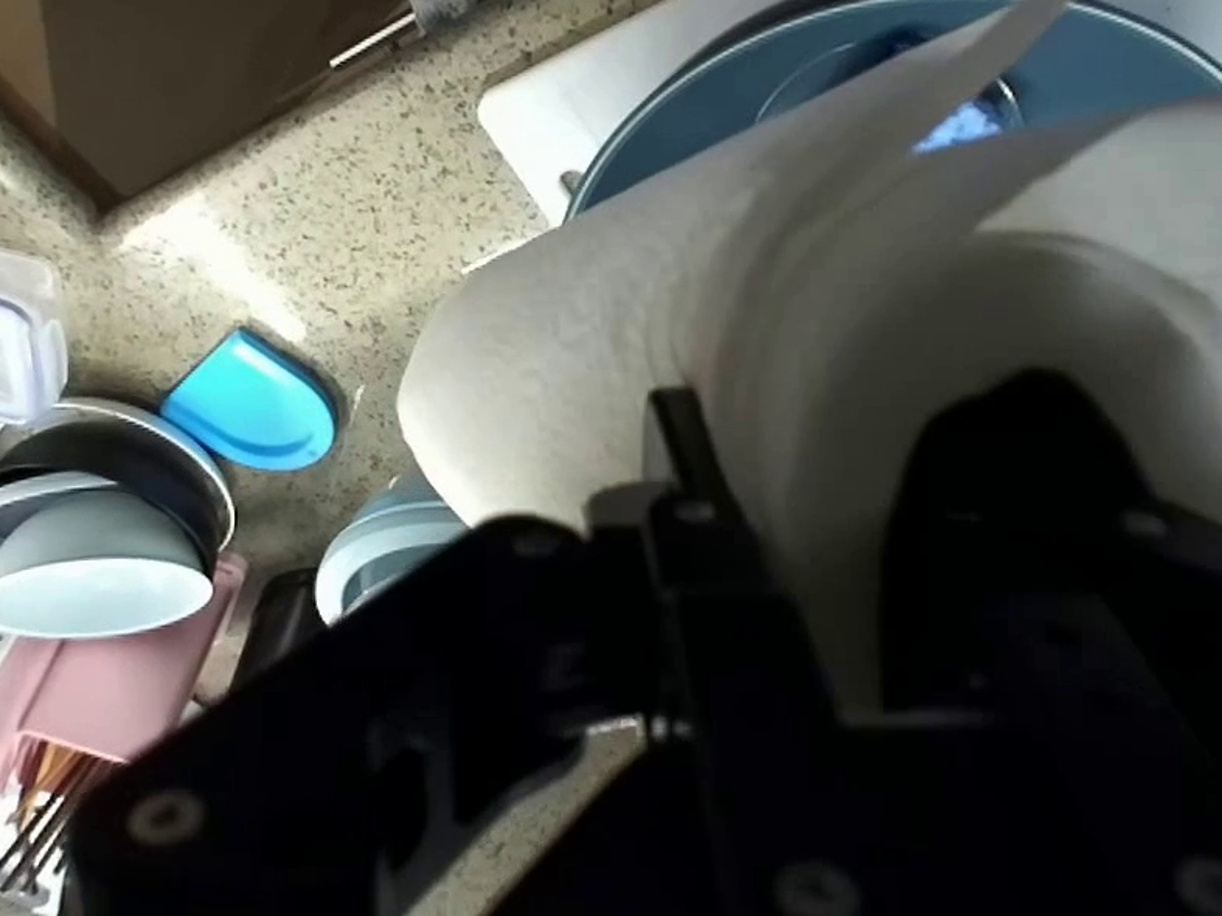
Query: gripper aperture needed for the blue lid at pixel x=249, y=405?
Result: It measures about 10.2 cm.
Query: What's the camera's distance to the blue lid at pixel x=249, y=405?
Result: 76.4 cm, roughly.
